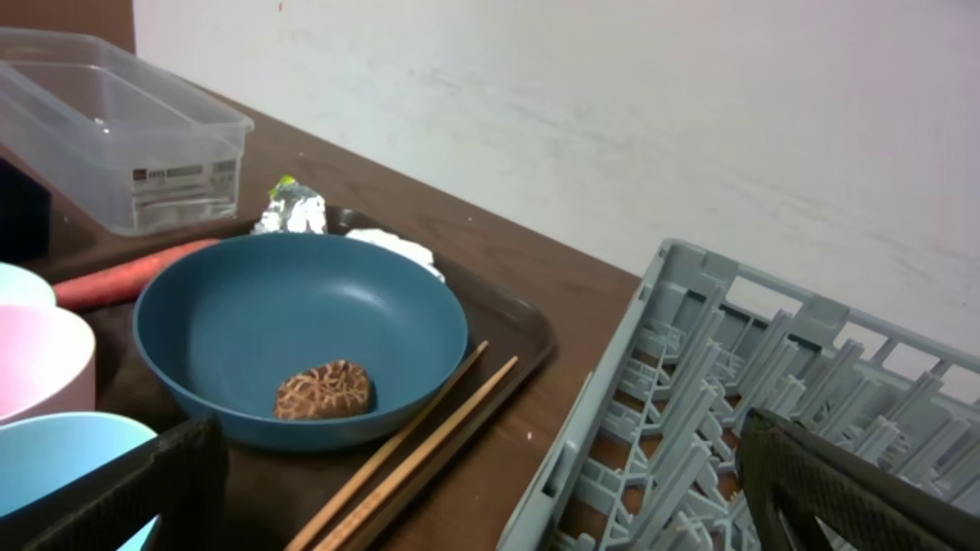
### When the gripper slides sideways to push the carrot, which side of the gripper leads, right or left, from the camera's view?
left

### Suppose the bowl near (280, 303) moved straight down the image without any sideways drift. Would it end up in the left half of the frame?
yes

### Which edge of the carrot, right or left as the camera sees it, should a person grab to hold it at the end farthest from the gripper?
left

